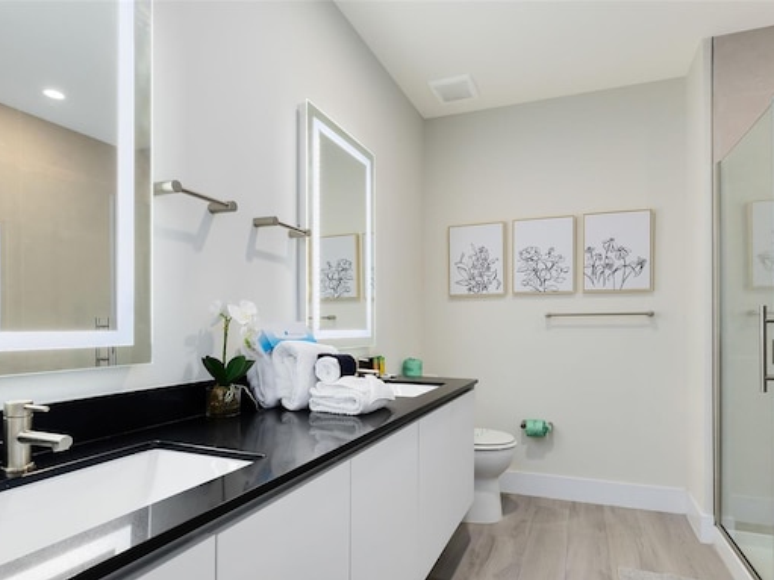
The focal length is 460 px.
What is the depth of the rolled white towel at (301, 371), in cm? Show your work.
Opposite edges: (298, 341), (298, 410)
Physical size: about 21.3 cm
Size in pixels = 410 - 341 = 69 px
Depth = focal length * physical size / size in pixels = 460 * 21.3 / 69 = 142.0 cm
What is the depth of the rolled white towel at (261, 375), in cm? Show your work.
Opposite edges: (259, 350), (267, 408)
Physical size: about 18.2 cm
Size in pixels = sqrt((267 - 259)^2 + (408 - 350)^2) = 59 px
Depth = focal length * physical size / size in pixels = 460 * 18.2 / 59 = 141.9 cm
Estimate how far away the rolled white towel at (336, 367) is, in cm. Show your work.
Opposite edges: (314, 368), (357, 367)
Physical size: about 13.4 cm
Size in pixels = sqrt((357 - 314)^2 + (368 - 367)^2) = 43 px
Depth = focal length * physical size / size in pixels = 460 * 13.4 / 43 = 143.3 cm
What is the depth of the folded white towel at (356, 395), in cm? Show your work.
Opposite edges: (308, 398), (394, 394)
Physical size: about 25.2 cm
Size in pixels = sqrt((394 - 308)^2 + (398 - 394)^2) = 86 px
Depth = focal length * physical size / size in pixels = 460 * 25.2 / 86 = 134.8 cm
